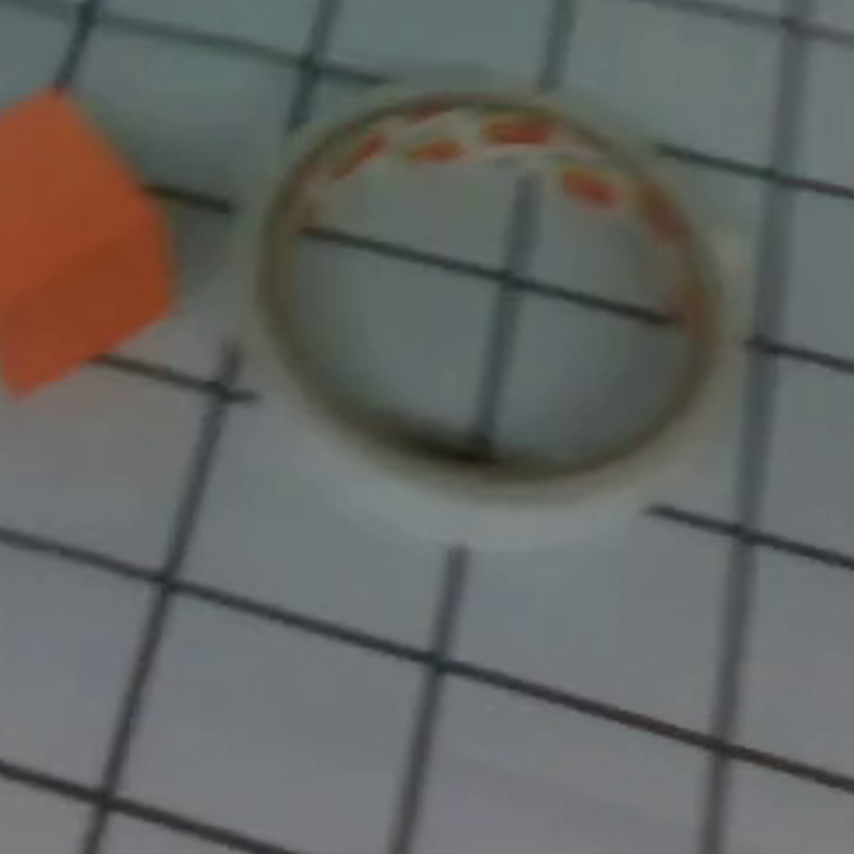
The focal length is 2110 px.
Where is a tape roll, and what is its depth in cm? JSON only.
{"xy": [456, 495], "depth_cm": 36.8}
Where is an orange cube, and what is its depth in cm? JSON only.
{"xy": [43, 243], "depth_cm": 37.3}
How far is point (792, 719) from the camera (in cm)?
36.5
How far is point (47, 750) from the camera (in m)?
0.358
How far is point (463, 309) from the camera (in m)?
0.412
